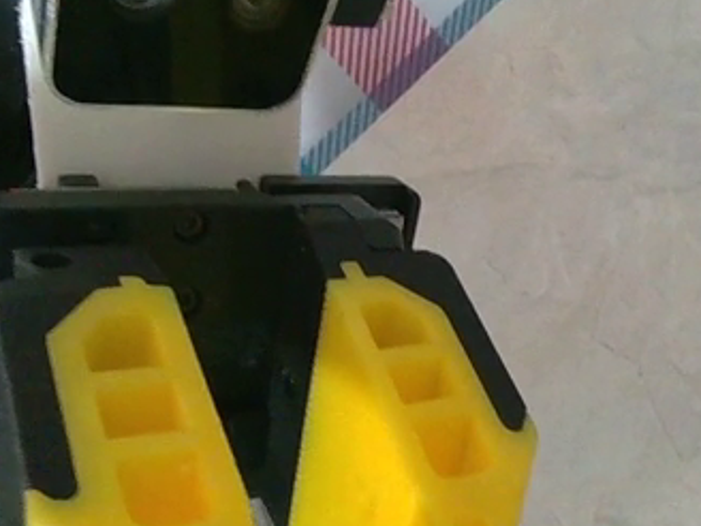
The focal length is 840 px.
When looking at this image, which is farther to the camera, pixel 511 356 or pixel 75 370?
pixel 511 356

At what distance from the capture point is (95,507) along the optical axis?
99mm

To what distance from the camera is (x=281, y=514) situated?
16.7 cm

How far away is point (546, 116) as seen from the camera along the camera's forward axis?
1.959ft

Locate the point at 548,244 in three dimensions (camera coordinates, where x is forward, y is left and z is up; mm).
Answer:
(529, -125, 11)

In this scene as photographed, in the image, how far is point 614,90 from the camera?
1.858 ft

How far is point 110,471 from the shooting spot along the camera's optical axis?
103 mm

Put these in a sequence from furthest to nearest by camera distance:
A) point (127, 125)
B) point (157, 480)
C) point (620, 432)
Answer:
point (620, 432)
point (127, 125)
point (157, 480)

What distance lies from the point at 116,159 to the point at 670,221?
15.49 inches

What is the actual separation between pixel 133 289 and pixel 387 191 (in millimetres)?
72

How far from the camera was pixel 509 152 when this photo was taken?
60.0cm

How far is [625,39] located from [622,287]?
0.209 meters

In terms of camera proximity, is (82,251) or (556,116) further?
(556,116)

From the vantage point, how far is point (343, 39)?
75.7cm

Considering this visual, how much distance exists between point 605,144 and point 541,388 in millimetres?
175

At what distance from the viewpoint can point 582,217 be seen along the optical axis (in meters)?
0.523

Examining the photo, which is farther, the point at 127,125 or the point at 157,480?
the point at 127,125

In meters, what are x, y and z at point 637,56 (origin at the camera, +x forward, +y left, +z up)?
(0.571, -0.197, 0.141)

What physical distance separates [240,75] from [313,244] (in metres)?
0.032

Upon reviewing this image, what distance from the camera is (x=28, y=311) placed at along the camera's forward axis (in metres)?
0.118

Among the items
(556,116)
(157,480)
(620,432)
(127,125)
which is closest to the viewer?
(157,480)

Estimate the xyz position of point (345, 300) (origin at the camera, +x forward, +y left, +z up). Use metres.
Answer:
(0.140, 0.001, -0.006)

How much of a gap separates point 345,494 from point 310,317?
0.031m
